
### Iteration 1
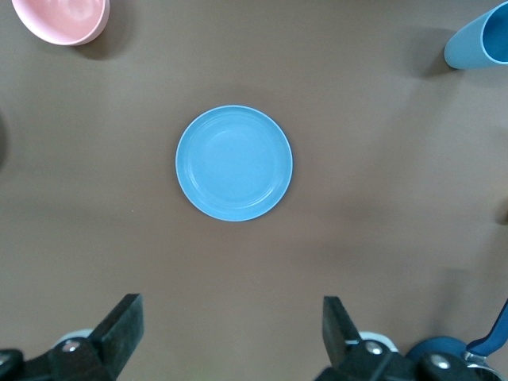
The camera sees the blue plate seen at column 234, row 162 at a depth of 54.1 centimetres.
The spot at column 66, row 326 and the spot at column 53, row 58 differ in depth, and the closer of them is the spot at column 53, row 58.
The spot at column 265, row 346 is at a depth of 62.8 centimetres.
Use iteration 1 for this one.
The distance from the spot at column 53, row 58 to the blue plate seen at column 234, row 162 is 34.7 centimetres.

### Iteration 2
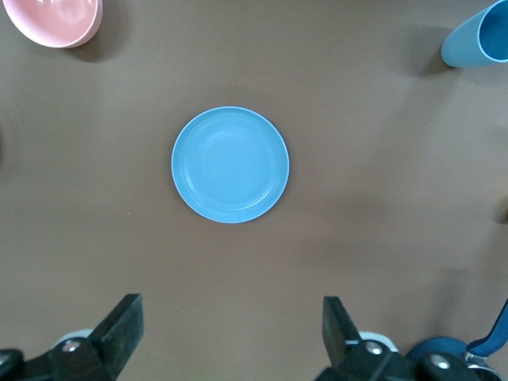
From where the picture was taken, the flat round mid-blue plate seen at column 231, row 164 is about 53.7 centimetres away.
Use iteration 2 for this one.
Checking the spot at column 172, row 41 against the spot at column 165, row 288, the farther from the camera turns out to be the spot at column 165, row 288.
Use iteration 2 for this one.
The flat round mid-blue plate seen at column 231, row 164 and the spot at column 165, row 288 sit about 27.7 centimetres from each other.

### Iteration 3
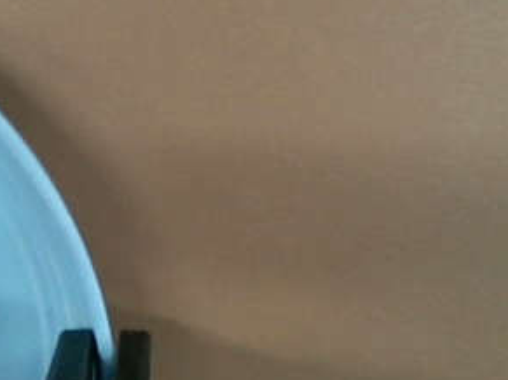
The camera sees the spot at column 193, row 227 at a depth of 16.8 centimetres.
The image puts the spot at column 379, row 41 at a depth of 16.2 centimetres.
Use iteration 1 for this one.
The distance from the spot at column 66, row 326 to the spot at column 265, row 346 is 41.1 centimetres.
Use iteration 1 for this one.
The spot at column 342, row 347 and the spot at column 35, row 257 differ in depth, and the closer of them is the spot at column 342, row 347.
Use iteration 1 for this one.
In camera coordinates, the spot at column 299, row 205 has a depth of 56.3 centimetres.
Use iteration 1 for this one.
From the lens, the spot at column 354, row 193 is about 55.7 centimetres away.
